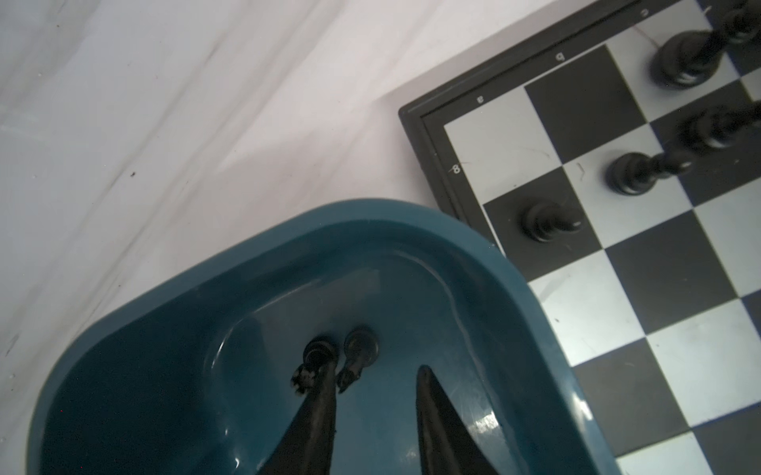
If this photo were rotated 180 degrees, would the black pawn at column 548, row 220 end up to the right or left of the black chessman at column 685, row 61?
right
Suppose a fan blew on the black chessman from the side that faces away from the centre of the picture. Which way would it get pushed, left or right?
left
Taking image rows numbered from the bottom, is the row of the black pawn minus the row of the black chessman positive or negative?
negative
